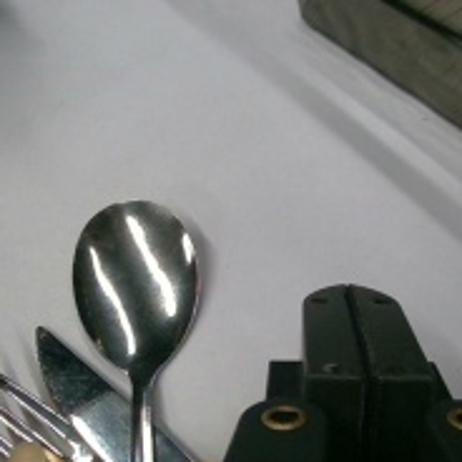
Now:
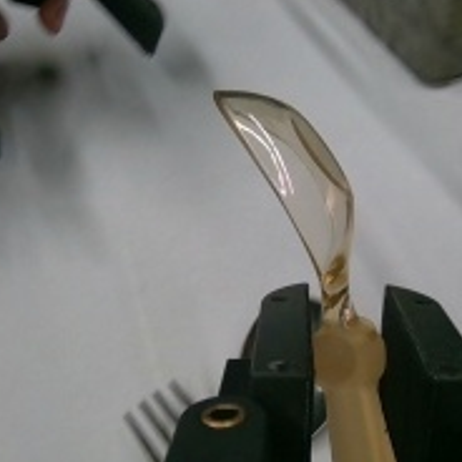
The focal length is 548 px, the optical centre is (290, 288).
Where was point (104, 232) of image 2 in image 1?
out of view
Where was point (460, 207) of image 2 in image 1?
[289, 94]
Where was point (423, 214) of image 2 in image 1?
[249, 110]
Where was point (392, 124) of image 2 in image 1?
[213, 25]
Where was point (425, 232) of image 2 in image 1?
[253, 128]
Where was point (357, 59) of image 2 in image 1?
out of view
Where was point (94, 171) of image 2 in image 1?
out of view
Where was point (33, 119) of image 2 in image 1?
out of view
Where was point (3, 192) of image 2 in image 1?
out of view
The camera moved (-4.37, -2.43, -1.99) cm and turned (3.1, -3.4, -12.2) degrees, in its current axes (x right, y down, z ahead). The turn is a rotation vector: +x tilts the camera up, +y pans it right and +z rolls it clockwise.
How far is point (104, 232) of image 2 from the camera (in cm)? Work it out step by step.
Same point in image 1: out of view, so can't triangulate
Depth by eye ≈ 23.5 cm
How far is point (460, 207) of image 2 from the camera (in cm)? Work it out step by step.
Same point in image 1: (289, 94)
Lens distortion: small
With the camera's turn undone = (289, 94) rotated by (-3.1, 3.4, 12.2) degrees = (358, 133)
Disparity in x = 358 - 460 = -102 px
Pixels from centre = 358 - 290 = 68 px
Depth = (focal length × move right - pixels from centre × move ahead) / disparity = (548 × (-4.37) - 68 × (-1.99)) / (-102) = (-2394.76 - (-135.32)) / (-102) = -2259.44 / (-102) = 22.2 cm
